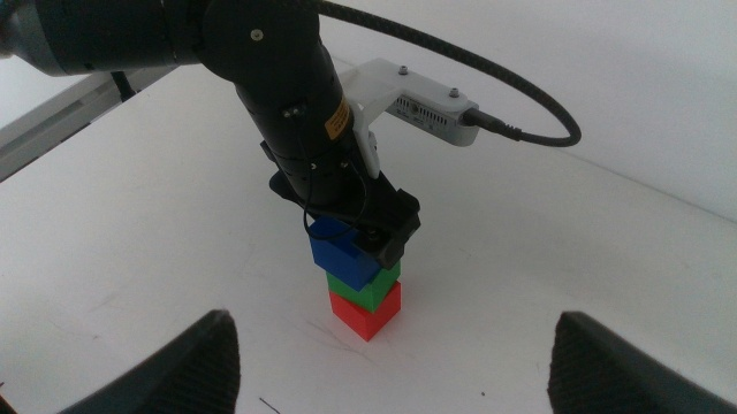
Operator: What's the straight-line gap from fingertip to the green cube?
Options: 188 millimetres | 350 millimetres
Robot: 350 millimetres
